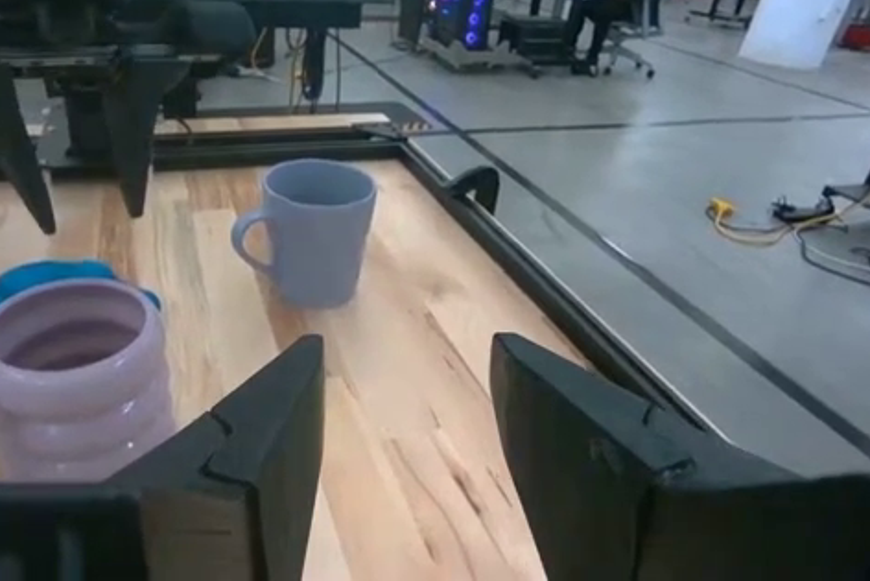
Q1. Tell me how wide the grey-blue mug @ (312, 231) is. Use cm. Leave out the unit.
A1. 9.8

